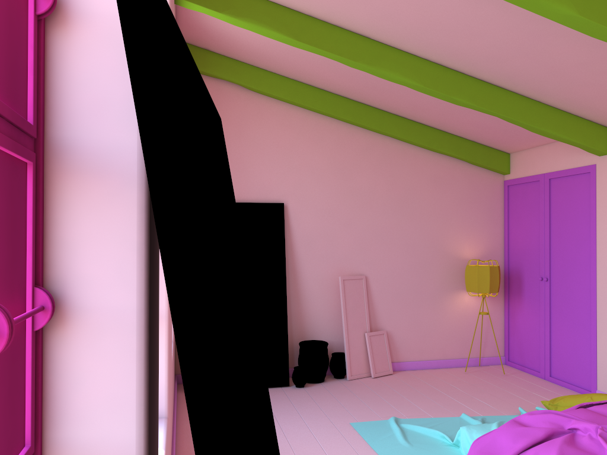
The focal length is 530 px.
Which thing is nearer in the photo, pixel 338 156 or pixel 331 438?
pixel 331 438

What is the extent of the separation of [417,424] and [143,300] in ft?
14.6

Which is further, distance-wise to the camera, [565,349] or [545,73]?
[565,349]

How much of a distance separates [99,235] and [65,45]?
386 millimetres

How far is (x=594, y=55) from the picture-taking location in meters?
4.27

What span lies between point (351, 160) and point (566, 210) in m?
2.66

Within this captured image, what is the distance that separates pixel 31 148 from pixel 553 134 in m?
5.49

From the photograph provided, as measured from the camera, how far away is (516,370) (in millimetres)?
7009

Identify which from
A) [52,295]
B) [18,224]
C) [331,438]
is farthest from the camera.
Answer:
[331,438]

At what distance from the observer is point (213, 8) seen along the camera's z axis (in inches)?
182

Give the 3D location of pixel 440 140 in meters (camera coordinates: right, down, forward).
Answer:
(1.82, -1.25, 7.02)

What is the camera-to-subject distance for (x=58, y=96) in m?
1.05

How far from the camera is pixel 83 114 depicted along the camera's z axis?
1.06 metres

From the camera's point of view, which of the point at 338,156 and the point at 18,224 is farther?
the point at 338,156

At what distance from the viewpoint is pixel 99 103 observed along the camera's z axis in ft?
3.49

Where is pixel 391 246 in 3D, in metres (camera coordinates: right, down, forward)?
(1.17, 0.17, 6.99)

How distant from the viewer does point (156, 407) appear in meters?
1.47

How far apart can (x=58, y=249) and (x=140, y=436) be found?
0.42 metres

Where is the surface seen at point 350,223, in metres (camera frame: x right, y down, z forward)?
(0.62, -0.13, 6.86)

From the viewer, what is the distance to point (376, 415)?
5228mm

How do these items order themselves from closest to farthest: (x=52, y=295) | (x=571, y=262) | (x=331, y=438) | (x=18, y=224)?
(x=18, y=224)
(x=52, y=295)
(x=331, y=438)
(x=571, y=262)

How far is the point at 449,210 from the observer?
7189mm

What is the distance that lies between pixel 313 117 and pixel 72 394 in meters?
6.03
